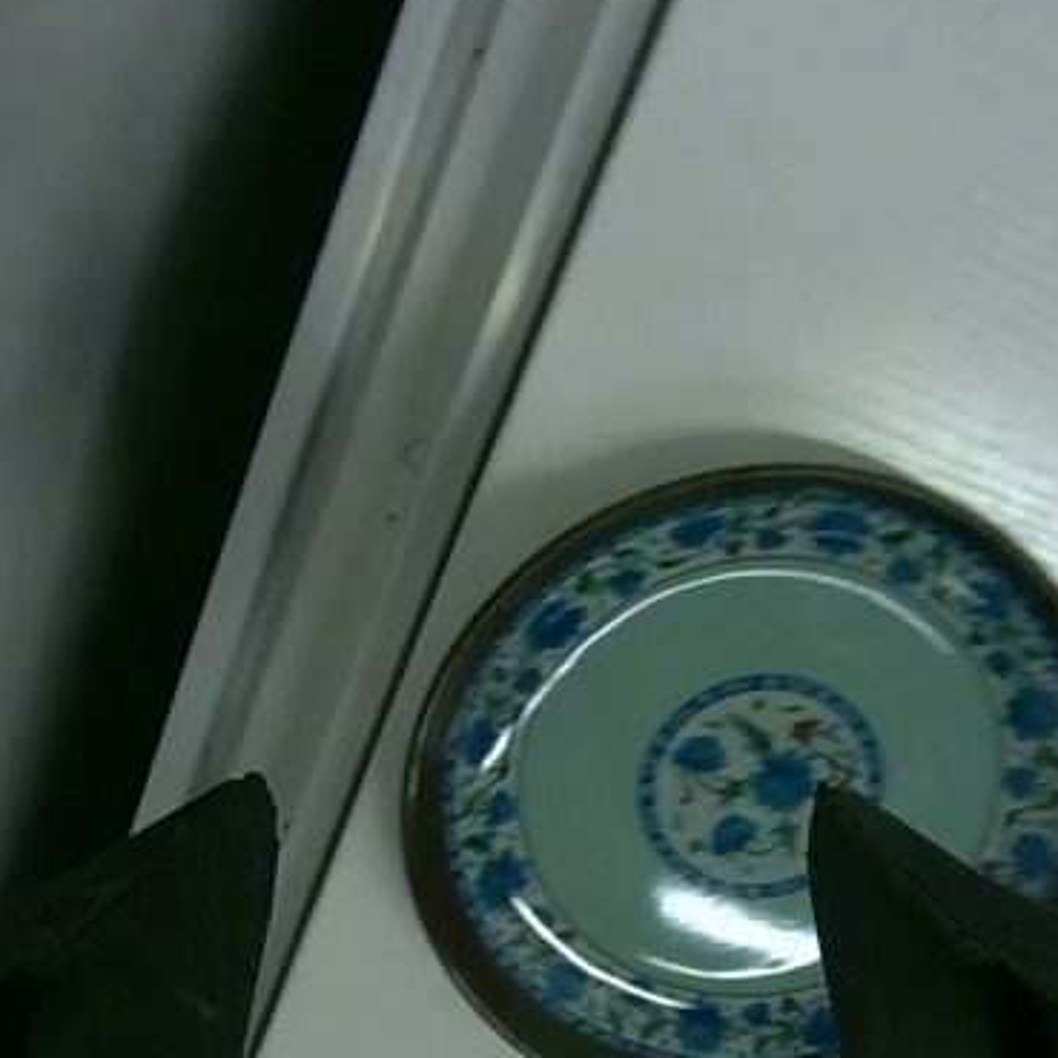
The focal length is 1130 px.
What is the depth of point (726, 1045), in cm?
26.2
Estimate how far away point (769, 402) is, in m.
0.22
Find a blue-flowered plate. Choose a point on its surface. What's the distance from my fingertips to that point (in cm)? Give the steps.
Where the fingertips would meet: pixel (547, 809), depth ≈ 14.9 cm
Blue-flowered plate: pixel (749, 637), depth ≈ 23.3 cm
Ahead = object depth - fingertip depth = 23.3 - 14.9 = 8.4 cm
Right of the fingertips ≈ 3.8 cm
Down from the fingertips ≈ -2.5 cm
Distance = √(ahead² + right² + down²) = √(8.4² + 3.8² + (-2.5)²) = 9.6 cm
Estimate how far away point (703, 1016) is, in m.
0.26
